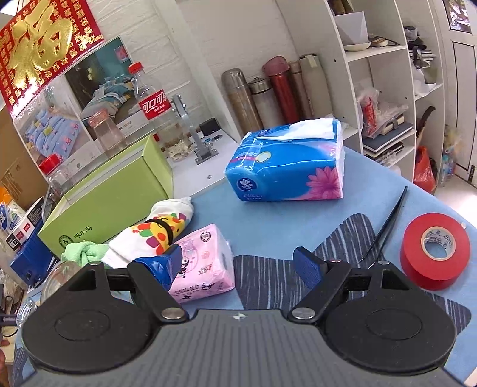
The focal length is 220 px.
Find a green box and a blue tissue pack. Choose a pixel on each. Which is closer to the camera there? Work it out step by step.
Green box: at (116, 196), depth: about 30.9 cm
Blue tissue pack: at (295, 161), depth: about 22.8 cm
Depths: 22.8 < 30.9
Answer: blue tissue pack
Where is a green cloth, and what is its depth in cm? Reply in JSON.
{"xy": [83, 253], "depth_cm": 27.9}
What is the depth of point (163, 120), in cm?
43.3
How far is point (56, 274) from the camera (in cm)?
15.7
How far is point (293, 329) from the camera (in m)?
0.049
